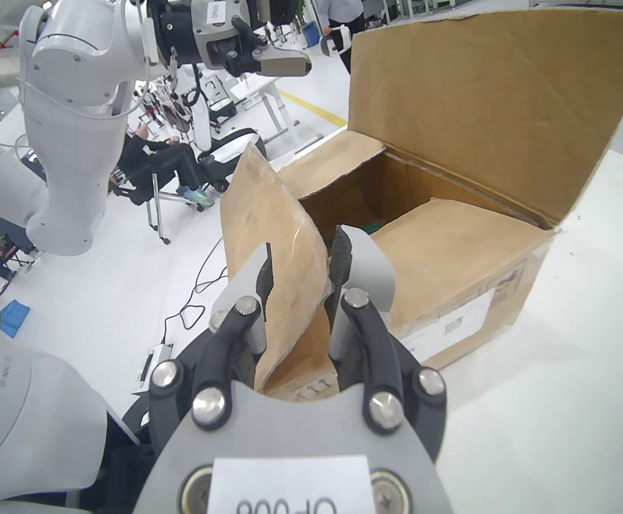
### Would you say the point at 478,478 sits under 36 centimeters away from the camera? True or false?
true

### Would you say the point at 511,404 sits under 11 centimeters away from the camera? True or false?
false

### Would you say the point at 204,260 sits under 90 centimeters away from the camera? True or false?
false

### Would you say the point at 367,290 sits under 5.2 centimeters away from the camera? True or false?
false

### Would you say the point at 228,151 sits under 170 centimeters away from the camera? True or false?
false

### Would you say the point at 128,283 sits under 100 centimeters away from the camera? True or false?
false

